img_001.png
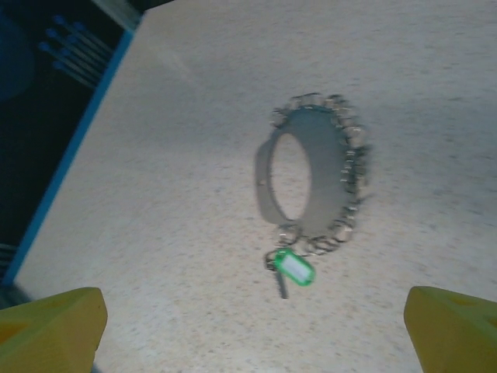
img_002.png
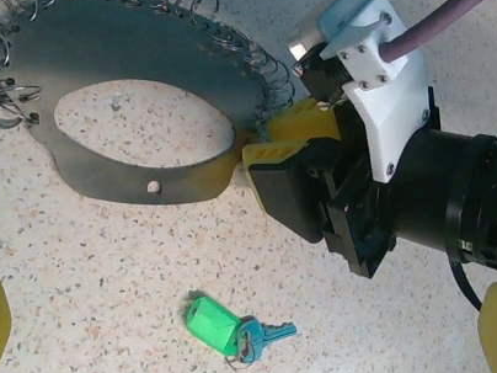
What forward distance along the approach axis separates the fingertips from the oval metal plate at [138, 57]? 0.193 m.
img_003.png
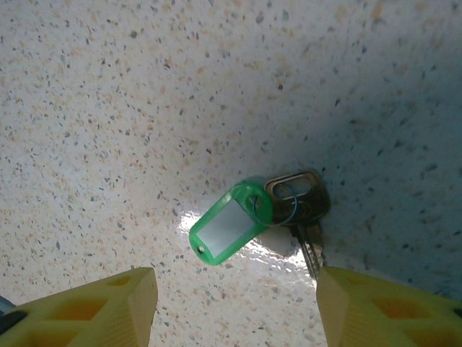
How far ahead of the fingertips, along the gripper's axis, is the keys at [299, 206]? 0.026 m.
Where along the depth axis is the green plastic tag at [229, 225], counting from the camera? 0.122 m.
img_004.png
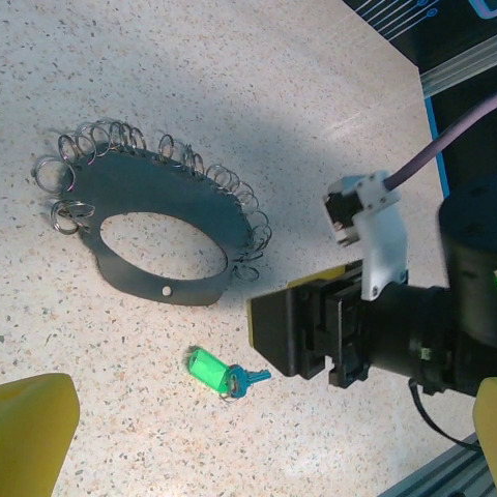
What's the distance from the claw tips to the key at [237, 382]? 0.253 m.
